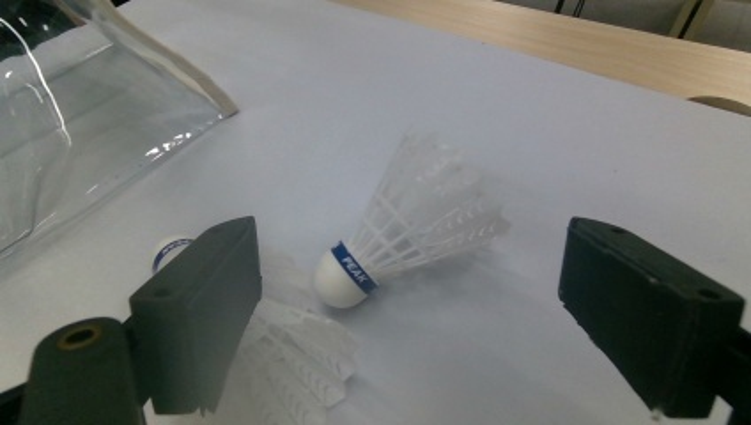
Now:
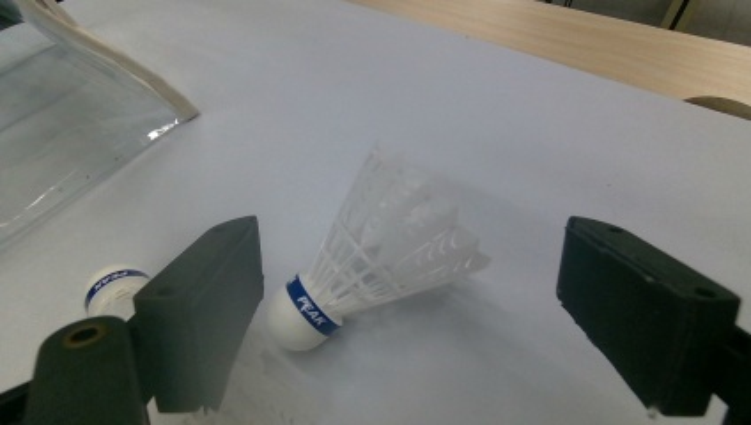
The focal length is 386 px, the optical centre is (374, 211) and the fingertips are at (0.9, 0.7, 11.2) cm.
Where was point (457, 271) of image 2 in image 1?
[482, 235]
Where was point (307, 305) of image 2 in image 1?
[351, 264]
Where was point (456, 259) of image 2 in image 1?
[481, 222]
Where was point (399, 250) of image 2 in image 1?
[432, 215]
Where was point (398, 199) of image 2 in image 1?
[432, 171]
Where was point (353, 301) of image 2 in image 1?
[388, 264]
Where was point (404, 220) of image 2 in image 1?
[437, 189]
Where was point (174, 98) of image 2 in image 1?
[218, 95]
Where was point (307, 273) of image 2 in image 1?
[349, 239]
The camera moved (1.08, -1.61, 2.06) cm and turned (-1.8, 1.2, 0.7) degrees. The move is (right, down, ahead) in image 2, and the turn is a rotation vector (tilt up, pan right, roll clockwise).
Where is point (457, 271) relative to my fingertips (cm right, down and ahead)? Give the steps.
In image 1: (482, 235)
Lens distortion: small
With the camera's turn undone = (482, 235) rotated by (1.8, -1.2, -0.7) degrees = (473, 221)
Disparity in y = 221 - 271 = -50 px
Pixels from centre = 221 - 211 = 10 px
Depth = (focal length × move down - pixels from centre × move ahead) / disparity = (386 × (-1.61) - 10 × 2.06) / (-50) = (-621.46 - 20.6) / (-50) = -642.06 / (-50) = 12.8 cm
Right of the camera = (x - centre x) × depth / focal length = (457 - 374) × 12.8 / 386 = 2.8 cm
Down from the camera = (y - centre y) × depth / focal length = (271 - 211) × 12.8 / 386 = 2.0 cm
Offset = (right, down, depth) - fingertips = (2.8, 2.0, 12.8) - (0.9, 0.7, 11.2) = (1.9, 1.3, 1.6) cm
Between the fingers? maybe
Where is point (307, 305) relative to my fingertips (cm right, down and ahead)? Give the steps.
In image 1: (351, 264)
Lens distortion: small
With the camera's turn undone = (351, 264) rotated by (1.8, -1.2, -0.7) degrees = (344, 252)
Disparity in y = 252 - 305 = -53 px
Pixels from centre = 252 - 211 = 41 px
Depth = (focal length × move down - pixels from centre × move ahead) / disparity = (386 × (-1.61) - 41 × 2.06) / (-53) = (-621.46 - 84.46) / (-53) = -705.92 / (-53) = 13.3 cm
Right of the camera = (x - centre x) × depth / focal length = (307 - 374) × 13.3 / 386 = -2.3 cm
Down from the camera = (y - centre y) × depth / focal length = (305 - 211) × 13.3 / 386 = 3.2 cm
Offset = (right, down, depth) - fingertips = (-2.3, 3.2, 13.3) - (0.9, 0.7, 11.2) = (-3.2, 2.5, 2.1) cm
Between the fingers? no
